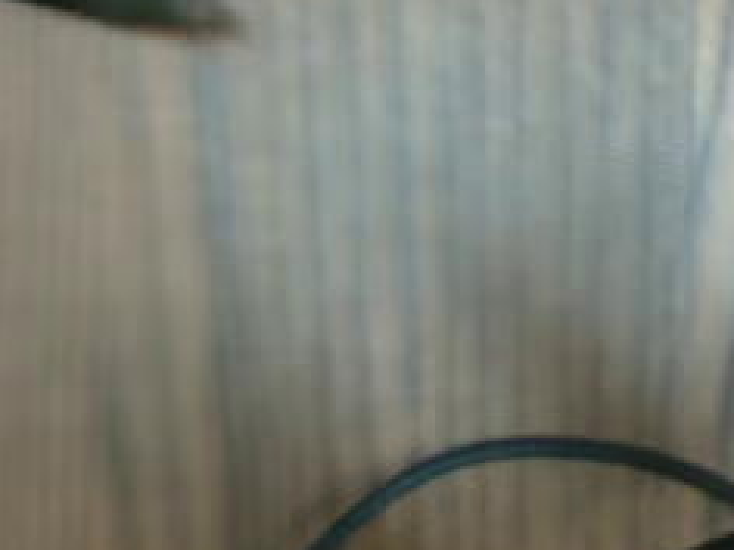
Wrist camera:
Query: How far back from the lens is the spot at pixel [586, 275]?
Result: Roughly 20.1 cm
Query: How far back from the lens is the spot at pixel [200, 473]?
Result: Roughly 21.9 cm
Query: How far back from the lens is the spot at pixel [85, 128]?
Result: Roughly 22.2 cm
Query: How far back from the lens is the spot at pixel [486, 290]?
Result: Roughly 20.5 cm
